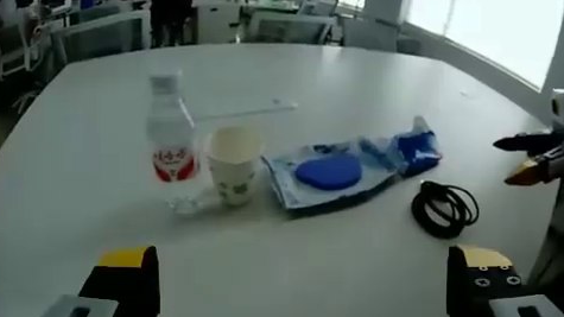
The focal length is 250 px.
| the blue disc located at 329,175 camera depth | 37.7 cm |
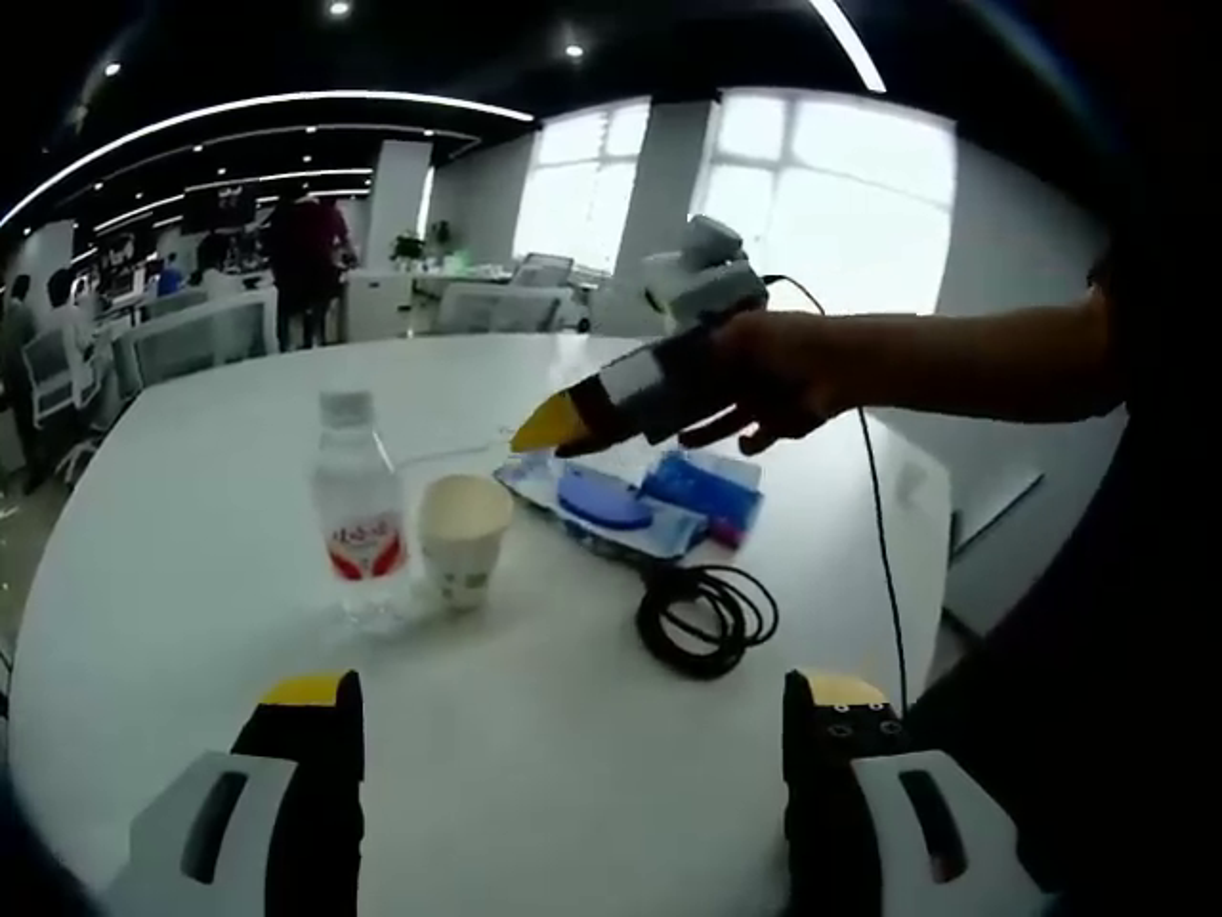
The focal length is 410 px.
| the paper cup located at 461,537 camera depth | 25.1 cm |
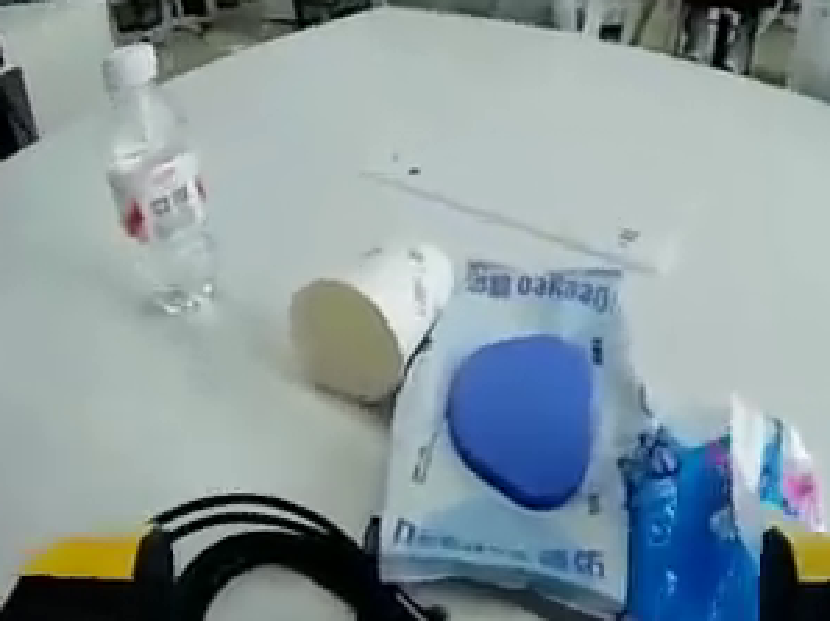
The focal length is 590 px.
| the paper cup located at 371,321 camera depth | 29.3 cm |
